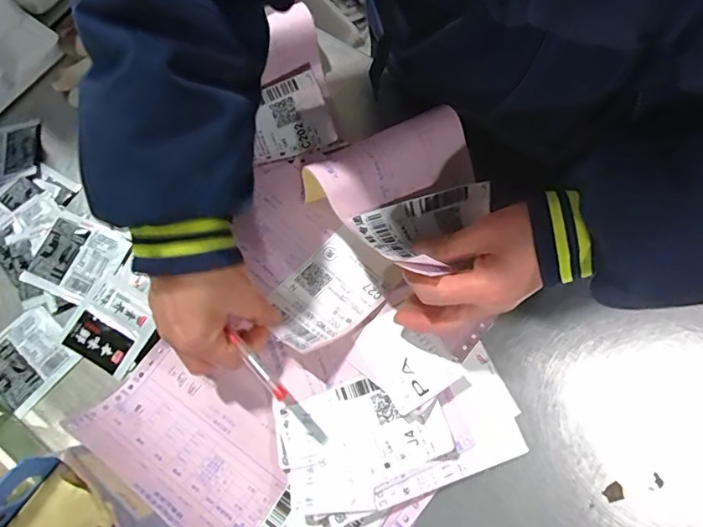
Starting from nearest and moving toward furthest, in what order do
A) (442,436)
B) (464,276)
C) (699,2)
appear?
(699,2), (464,276), (442,436)

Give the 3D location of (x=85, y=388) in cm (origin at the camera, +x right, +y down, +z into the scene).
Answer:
(-23.7, 11.1, 41.7)

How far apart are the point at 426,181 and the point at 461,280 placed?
0.340ft

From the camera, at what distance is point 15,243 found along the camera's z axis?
0.43 m

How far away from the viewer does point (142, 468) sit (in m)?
0.35

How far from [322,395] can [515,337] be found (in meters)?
0.17

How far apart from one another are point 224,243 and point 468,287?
166mm

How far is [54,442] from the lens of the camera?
0.40 meters

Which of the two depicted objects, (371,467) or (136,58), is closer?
(136,58)

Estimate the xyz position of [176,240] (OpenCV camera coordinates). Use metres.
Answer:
(-0.110, -0.015, 0.291)

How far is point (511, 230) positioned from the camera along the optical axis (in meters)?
0.31

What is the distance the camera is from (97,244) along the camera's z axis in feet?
1.42

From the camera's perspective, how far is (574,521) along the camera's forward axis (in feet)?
1.23

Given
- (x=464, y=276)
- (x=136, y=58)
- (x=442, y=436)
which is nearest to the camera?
(x=136, y=58)

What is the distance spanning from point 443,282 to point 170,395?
0.833ft

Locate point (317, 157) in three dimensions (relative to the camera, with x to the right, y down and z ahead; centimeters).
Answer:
(-3.4, -10.6, 46.9)

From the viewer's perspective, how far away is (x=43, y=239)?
0.43 metres

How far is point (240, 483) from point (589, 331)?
0.32 meters

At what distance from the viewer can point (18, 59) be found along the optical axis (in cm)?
47.7

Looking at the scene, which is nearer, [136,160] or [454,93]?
[136,160]

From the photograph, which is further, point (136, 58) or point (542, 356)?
point (542, 356)

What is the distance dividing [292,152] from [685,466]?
1.429 ft

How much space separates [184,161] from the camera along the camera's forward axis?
27.3 centimetres
